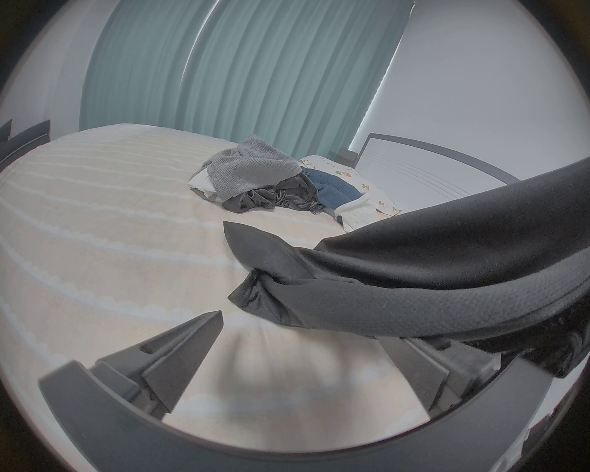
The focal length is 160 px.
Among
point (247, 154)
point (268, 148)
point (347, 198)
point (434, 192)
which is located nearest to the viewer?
point (247, 154)

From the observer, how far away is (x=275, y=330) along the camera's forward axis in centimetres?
14.8

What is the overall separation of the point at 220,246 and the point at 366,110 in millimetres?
1774

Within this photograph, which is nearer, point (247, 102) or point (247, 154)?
point (247, 154)

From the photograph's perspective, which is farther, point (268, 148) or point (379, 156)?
point (379, 156)

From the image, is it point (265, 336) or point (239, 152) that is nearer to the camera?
point (265, 336)

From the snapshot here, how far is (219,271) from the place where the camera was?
17.9 cm

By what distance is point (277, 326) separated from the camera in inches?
5.99

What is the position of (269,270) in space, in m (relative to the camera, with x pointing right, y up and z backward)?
(-0.026, -0.038, -0.168)

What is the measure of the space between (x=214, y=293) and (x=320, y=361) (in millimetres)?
132

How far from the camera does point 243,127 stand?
4.033 ft

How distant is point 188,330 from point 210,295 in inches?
3.81

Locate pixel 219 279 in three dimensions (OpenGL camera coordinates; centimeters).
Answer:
(-8.7, -5.1, -17.2)

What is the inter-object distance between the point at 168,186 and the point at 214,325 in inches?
12.99

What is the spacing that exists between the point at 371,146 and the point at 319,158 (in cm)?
44.3

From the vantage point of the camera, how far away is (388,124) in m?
0.919

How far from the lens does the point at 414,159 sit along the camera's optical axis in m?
0.672

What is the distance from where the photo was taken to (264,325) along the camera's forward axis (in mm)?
149

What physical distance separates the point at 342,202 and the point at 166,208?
395 mm

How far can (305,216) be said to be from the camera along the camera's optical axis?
398 millimetres

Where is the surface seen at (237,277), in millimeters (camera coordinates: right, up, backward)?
(-68, -51, -182)

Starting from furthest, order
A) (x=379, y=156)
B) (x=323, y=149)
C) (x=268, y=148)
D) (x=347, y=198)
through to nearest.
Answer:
(x=323, y=149) > (x=379, y=156) > (x=347, y=198) > (x=268, y=148)

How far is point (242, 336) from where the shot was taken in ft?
0.430
